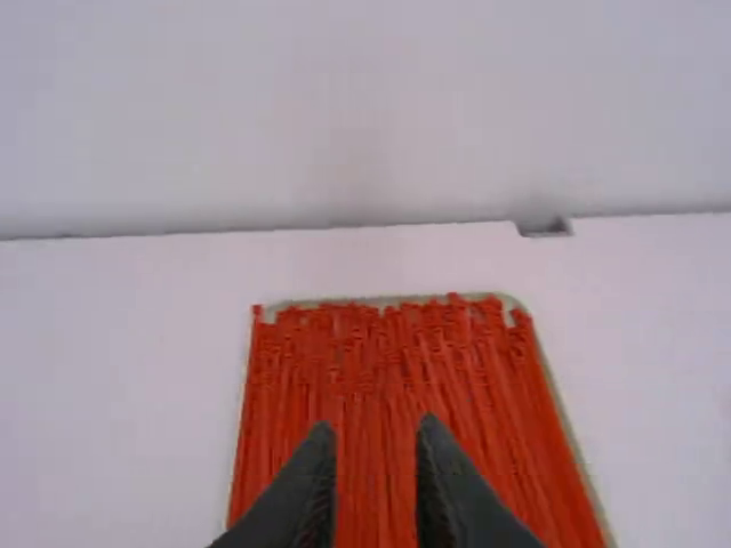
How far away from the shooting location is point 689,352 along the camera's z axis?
414 millimetres

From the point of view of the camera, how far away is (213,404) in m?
0.366

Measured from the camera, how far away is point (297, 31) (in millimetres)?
393

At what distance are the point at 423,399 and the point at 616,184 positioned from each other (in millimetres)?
376

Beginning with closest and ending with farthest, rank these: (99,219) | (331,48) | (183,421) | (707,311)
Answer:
(183,421)
(331,48)
(707,311)
(99,219)

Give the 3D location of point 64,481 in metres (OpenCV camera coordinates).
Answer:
(-0.226, 0.148, 0.322)

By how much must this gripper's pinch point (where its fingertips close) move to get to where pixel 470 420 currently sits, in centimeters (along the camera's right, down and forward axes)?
(7.4, 7.7, 25.3)

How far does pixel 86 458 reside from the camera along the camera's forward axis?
1.092 ft

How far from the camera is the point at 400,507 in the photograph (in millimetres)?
308

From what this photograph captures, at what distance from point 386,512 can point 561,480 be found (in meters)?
0.131

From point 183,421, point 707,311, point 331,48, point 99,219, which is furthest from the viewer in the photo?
point 99,219

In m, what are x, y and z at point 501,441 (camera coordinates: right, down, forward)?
(0.097, 0.125, 0.341)

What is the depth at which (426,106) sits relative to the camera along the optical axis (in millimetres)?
452

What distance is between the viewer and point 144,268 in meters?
0.470

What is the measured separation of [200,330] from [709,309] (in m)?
0.507

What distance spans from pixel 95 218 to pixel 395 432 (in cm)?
42.3

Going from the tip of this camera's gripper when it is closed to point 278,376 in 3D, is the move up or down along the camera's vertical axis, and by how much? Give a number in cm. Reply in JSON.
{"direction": "down", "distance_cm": 4.8}

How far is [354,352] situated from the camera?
395 millimetres

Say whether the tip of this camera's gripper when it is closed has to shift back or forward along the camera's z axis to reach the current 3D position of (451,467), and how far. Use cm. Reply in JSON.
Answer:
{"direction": "back", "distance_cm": 1.9}

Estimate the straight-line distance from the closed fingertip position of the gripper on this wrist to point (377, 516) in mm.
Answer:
246

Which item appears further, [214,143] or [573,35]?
[214,143]

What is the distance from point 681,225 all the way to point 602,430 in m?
0.326

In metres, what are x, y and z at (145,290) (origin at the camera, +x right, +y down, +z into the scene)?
(-0.232, 0.012, 0.449)

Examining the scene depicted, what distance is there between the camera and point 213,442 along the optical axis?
13.52 inches

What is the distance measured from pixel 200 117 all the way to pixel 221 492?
342 mm

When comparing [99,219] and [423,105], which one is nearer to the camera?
[423,105]

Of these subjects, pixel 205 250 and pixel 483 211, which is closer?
pixel 205 250
